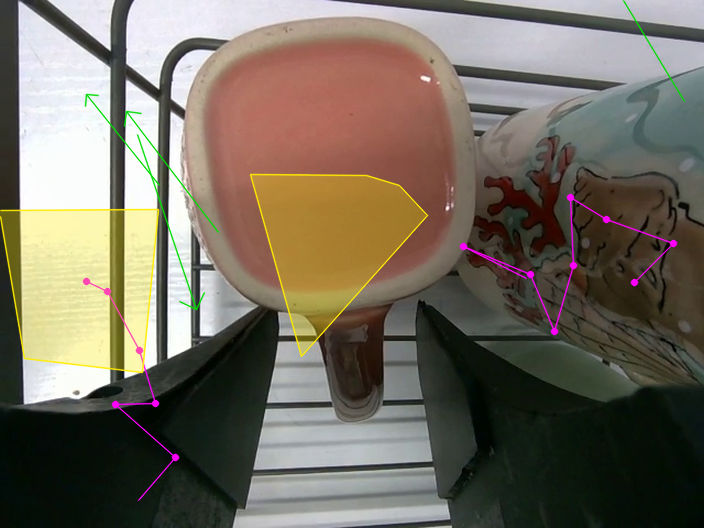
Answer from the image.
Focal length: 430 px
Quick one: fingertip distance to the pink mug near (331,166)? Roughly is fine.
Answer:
73 millimetres
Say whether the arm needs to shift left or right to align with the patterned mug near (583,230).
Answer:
right
